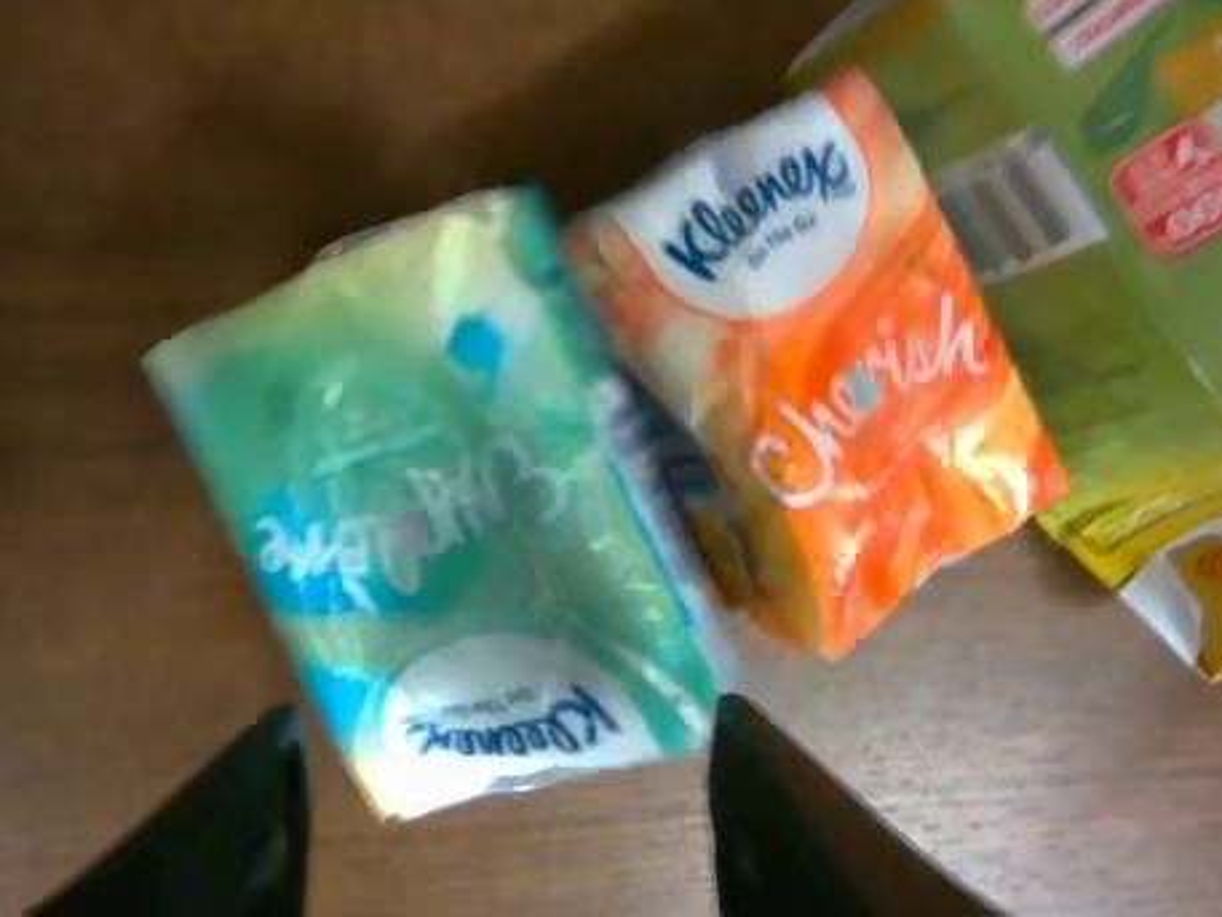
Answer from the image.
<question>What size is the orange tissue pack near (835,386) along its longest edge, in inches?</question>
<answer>~2.9 in</answer>
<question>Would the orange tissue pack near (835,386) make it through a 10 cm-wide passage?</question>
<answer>Yep</answer>
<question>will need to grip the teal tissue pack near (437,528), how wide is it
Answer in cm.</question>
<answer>~5.6 cm</answer>
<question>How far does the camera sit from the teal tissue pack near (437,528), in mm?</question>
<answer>~115 mm</answer>
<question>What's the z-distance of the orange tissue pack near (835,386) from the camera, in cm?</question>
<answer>~12.4 cm</answer>
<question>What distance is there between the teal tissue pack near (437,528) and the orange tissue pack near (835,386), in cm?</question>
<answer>~6.0 cm</answer>
